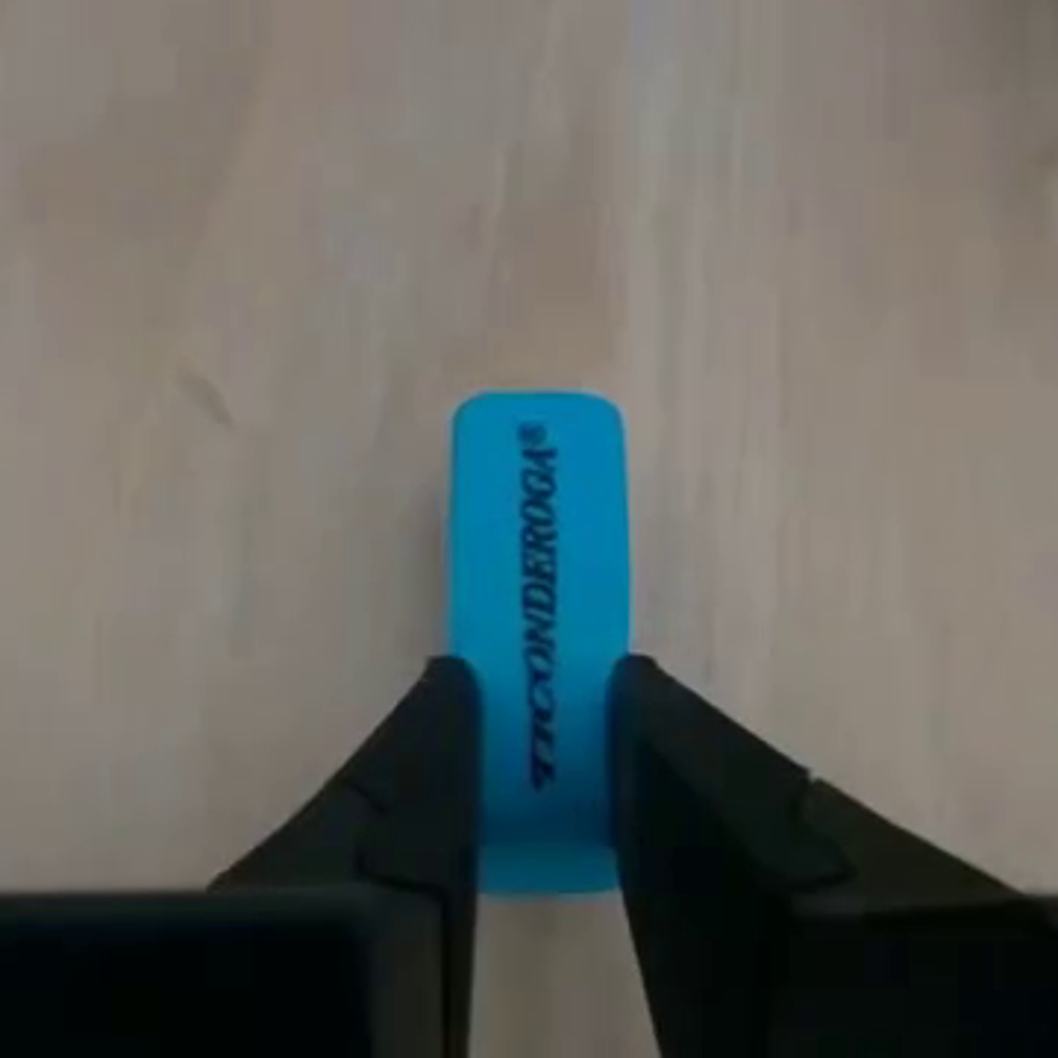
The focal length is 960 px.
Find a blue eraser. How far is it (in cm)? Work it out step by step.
Location: (533, 648)
Edge pixels: (539, 392), (539, 891)
Span in the image = 891 − 392 = 499 px
Real span ≈ 5.6 cm
Distance = focal length × real span ÷ span in the image = 960 × 5.6 ÷ 499 = 10.8 cm
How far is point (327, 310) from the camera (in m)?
0.145
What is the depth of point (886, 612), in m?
0.133
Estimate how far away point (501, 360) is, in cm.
14.4
